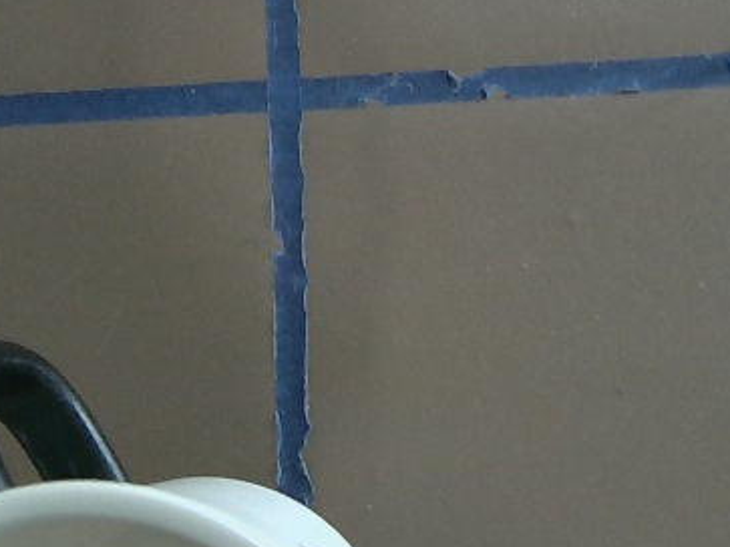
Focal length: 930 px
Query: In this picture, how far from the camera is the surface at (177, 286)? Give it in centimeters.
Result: The depth is 26.9 centimeters.
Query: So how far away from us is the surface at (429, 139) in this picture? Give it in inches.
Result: About 10.6 inches.
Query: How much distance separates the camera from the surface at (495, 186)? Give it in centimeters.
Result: The camera is 26.8 centimeters from the surface at (495, 186).
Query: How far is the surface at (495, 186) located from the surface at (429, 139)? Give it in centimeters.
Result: Roughly 2.3 centimeters in a straight line.
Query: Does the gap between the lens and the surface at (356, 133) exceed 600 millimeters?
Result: no
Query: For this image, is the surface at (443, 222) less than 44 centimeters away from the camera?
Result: yes
